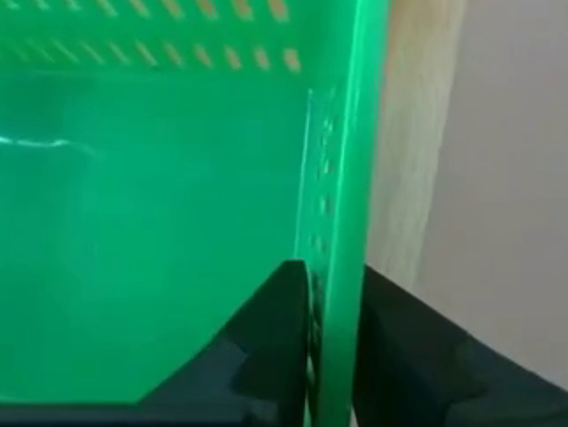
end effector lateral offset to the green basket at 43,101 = Left by 8 cm.
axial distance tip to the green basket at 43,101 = 8 cm.
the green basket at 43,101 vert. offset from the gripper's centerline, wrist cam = Up by 2 cm.
